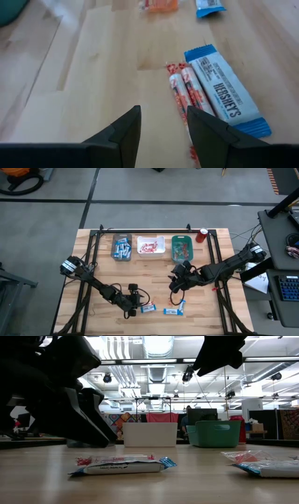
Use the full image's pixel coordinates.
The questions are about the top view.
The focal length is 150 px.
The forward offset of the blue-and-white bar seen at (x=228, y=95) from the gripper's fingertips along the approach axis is 0.019m.
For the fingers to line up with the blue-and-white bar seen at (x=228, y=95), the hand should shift 0.055m right.
